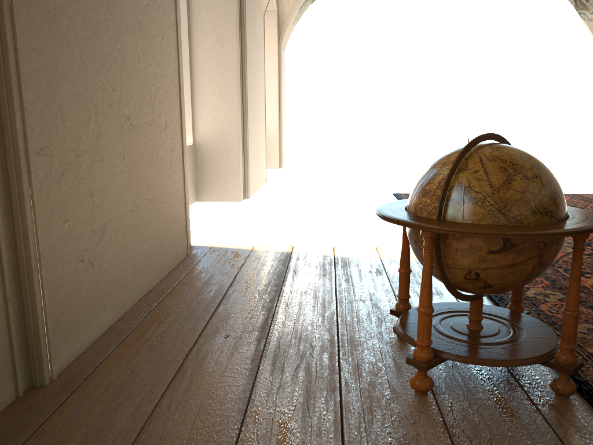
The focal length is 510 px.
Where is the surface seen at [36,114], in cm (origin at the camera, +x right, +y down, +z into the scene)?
(-147, -67, 290)

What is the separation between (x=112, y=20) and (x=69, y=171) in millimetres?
1365

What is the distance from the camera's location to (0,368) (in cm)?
273

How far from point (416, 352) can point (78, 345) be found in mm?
2184

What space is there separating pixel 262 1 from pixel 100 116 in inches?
378

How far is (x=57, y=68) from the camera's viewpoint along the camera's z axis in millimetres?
3115

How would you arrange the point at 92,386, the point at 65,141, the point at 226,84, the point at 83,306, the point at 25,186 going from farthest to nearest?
the point at 226,84 > the point at 83,306 > the point at 65,141 > the point at 92,386 > the point at 25,186

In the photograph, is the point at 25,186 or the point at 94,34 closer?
the point at 25,186

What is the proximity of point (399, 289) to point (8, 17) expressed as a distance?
9.32ft

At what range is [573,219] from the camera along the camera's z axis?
9.13 ft

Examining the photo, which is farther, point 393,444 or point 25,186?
point 25,186

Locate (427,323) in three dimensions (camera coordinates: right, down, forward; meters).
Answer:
(0.72, 0.50, 2.81)

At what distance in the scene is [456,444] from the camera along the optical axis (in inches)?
96.3

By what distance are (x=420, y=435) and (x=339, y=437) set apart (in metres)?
0.40

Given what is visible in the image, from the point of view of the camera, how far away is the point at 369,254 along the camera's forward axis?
6.06 m

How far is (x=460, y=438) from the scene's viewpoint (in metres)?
2.49

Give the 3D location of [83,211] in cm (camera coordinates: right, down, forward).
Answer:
(-144, -15, 346)

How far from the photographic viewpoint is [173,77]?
17.8 ft

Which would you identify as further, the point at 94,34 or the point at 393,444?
the point at 94,34

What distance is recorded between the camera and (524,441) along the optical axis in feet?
8.08

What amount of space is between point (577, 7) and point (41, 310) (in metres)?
20.6

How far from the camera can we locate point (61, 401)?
2834 mm

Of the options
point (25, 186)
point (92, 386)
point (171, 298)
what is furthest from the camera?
point (171, 298)
